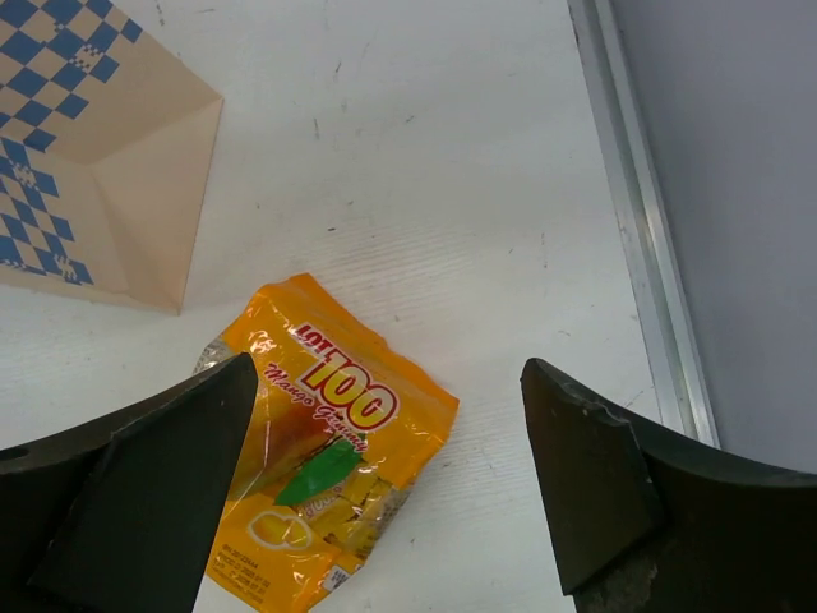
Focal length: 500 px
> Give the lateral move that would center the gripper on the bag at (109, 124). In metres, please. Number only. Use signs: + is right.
-0.133
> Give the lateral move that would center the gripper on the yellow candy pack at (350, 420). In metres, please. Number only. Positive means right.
-0.024
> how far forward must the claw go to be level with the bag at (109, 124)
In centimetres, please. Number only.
13.0
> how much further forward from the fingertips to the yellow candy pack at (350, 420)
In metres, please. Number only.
0.040
